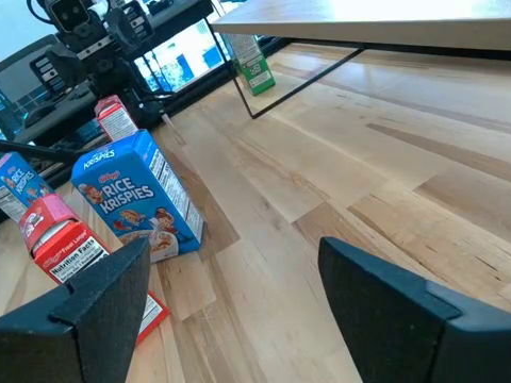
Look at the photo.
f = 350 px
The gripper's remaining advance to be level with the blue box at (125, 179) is 19.4 cm.
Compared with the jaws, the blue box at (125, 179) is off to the left.
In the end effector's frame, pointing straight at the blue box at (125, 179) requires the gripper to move down.
